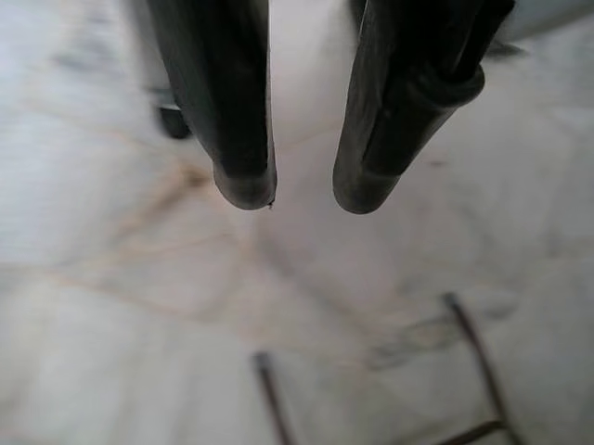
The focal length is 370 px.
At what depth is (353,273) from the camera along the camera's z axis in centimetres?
72.8

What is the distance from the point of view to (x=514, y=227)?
31.36 inches

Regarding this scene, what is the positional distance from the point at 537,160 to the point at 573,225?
184 millimetres

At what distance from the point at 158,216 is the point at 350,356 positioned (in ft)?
1.506

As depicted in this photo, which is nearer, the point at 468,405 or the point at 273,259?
the point at 273,259

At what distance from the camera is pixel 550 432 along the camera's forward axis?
879 mm

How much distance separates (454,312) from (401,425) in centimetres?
26.5

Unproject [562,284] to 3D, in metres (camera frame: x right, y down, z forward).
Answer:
(0.615, 0.131, 0.847)

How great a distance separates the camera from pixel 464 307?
785mm

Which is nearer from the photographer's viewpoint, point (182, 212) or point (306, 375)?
point (182, 212)

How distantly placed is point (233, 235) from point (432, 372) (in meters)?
0.522

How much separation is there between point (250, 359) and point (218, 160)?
0.637m

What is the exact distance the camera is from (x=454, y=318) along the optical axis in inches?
30.80

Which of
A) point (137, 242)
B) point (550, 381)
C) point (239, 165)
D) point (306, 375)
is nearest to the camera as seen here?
point (239, 165)

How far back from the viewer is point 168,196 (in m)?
0.573

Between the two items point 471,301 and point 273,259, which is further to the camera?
point 471,301

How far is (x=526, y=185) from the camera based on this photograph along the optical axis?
0.794m

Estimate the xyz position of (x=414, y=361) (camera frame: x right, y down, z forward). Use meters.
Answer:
(0.246, 0.281, 0.773)

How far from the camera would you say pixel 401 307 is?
757 mm

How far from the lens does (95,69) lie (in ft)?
1.737

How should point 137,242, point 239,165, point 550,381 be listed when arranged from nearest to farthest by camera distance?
point 239,165 → point 137,242 → point 550,381

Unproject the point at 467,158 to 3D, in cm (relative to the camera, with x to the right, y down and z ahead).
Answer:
(34.9, -14.3, 75.5)

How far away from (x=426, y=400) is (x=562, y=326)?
0.381 meters
